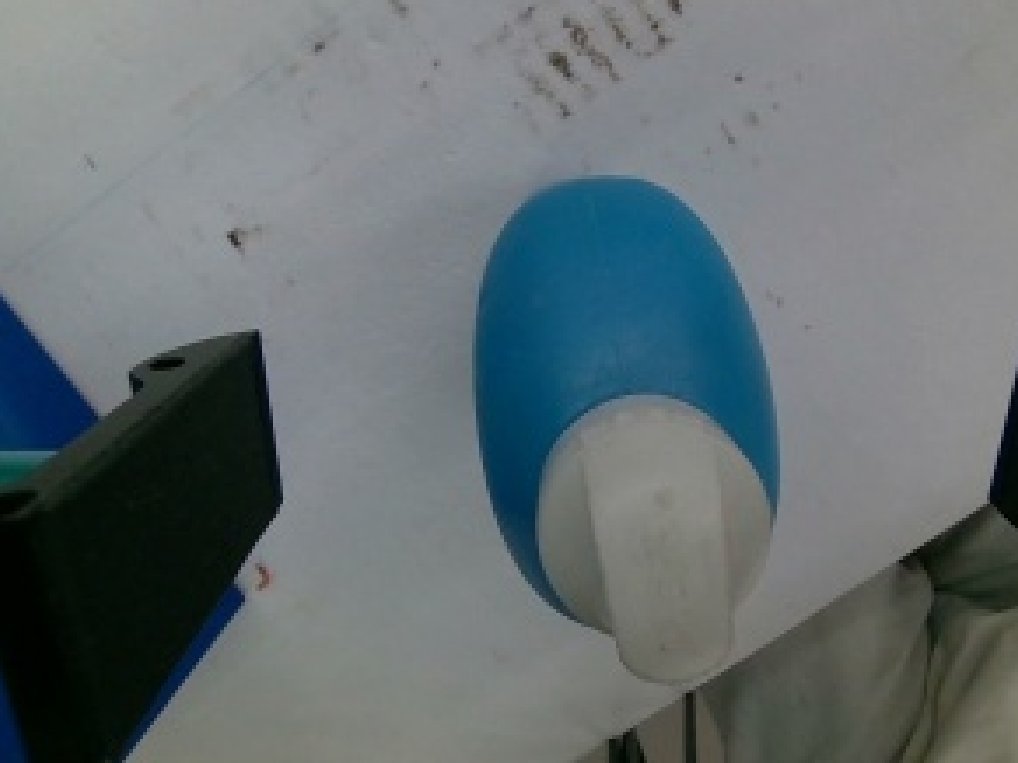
Question: Estimate the white cap's real width, not how big it looks in the image.
(A) 0.112 metres
(B) 0.060 metres
(C) 0.033 metres
Answer: C

